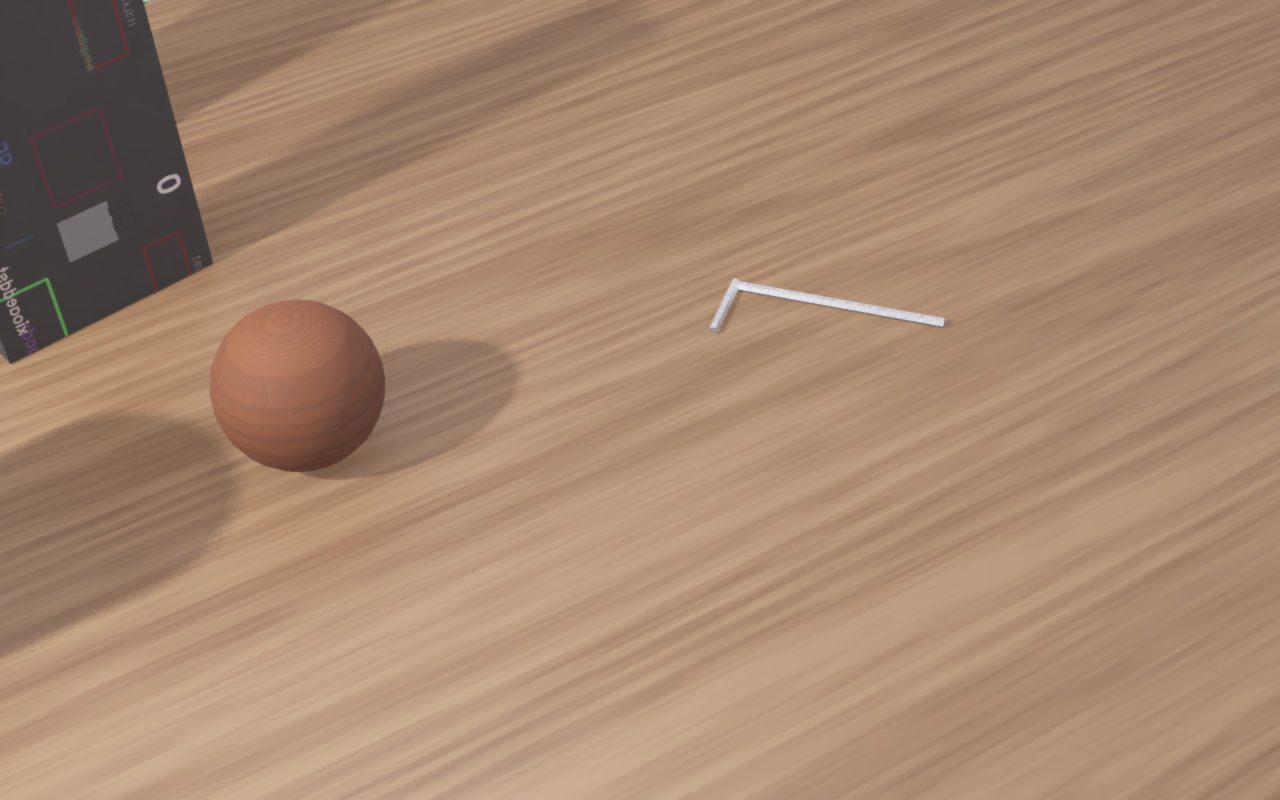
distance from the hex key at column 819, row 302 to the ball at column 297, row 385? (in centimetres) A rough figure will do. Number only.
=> 20
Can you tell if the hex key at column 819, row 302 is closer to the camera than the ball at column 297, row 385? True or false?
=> false
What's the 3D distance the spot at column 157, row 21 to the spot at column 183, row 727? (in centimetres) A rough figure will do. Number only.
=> 42
